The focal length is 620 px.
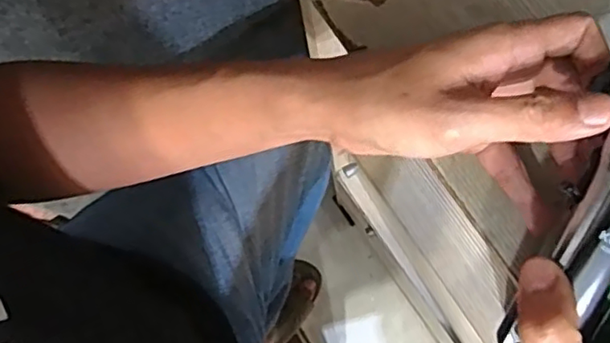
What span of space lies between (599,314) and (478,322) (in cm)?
31.8

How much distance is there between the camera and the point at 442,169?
0.34 m

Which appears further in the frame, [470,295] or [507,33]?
[470,295]

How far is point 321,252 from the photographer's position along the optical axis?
4.045ft

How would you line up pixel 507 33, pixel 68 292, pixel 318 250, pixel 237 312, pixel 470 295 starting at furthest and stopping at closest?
pixel 318 250, pixel 237 312, pixel 470 295, pixel 68 292, pixel 507 33

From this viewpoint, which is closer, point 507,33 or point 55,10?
point 507,33

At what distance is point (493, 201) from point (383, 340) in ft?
3.03

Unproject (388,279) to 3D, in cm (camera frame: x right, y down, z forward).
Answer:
(16.5, 20.4, 120.8)

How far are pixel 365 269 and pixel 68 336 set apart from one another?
0.93 metres

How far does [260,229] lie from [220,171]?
0.07m

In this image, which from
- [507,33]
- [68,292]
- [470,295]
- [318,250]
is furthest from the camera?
[318,250]

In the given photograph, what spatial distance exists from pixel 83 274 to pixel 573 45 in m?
0.31

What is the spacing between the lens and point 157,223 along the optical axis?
63.5 cm

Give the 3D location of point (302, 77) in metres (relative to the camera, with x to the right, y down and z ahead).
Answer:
(-0.001, -0.047, 0.303)

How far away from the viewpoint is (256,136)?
0.34 meters

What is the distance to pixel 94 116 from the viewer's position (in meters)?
0.37

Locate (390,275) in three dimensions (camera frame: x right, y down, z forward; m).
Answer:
(0.167, 0.196, 1.206)

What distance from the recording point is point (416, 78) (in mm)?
274

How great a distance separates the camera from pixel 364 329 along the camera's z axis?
1.21m

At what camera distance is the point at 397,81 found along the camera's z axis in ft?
0.91

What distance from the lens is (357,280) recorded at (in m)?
1.22

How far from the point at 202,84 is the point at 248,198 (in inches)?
13.51

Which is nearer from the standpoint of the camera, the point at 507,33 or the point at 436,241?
the point at 507,33
